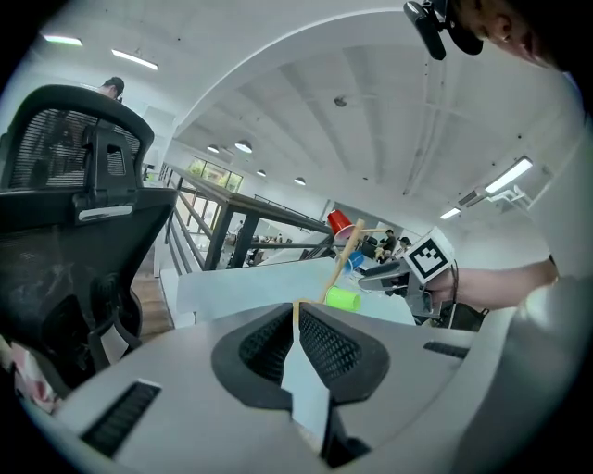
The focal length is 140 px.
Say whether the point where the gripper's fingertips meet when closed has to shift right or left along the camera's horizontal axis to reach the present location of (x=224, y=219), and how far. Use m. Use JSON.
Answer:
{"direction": "left", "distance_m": 0.308}

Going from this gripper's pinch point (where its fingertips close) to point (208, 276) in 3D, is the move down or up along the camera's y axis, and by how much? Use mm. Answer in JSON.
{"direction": "down", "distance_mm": 90}

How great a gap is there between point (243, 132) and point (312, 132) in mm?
2606

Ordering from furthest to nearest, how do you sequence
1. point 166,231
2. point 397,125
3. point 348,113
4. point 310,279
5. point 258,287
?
1. point 348,113
2. point 397,125
3. point 166,231
4. point 310,279
5. point 258,287

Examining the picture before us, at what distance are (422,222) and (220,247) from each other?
20.771 ft

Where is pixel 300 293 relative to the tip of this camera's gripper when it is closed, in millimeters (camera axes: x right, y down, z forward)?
(16, 192, 427)

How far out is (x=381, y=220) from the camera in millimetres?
5086

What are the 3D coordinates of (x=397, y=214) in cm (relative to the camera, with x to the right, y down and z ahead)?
(404.1, -70.9, 474.1)

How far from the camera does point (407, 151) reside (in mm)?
2788

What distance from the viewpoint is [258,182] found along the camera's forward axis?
7.52 metres

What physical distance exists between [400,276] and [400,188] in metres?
6.32

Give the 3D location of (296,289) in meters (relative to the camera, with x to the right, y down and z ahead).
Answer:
(0.005, 0.235, 0.552)

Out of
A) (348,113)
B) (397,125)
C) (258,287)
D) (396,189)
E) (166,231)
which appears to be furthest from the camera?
(396,189)

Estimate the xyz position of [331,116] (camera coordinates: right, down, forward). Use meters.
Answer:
(0.962, -3.075, 3.005)

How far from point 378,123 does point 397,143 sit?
2.558ft

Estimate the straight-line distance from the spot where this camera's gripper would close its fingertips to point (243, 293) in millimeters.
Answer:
367

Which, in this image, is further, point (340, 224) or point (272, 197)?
point (272, 197)

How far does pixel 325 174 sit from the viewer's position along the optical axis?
20.628ft

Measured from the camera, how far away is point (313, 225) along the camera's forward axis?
1.18 metres

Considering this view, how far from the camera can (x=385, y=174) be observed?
4474 mm

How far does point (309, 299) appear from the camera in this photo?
511 mm

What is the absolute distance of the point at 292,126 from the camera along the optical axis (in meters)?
3.98

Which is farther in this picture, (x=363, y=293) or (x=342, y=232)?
(x=363, y=293)

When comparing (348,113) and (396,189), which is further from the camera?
(396,189)

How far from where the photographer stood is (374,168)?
4.53m

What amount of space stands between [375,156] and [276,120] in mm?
3432

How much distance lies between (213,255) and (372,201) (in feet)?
19.90
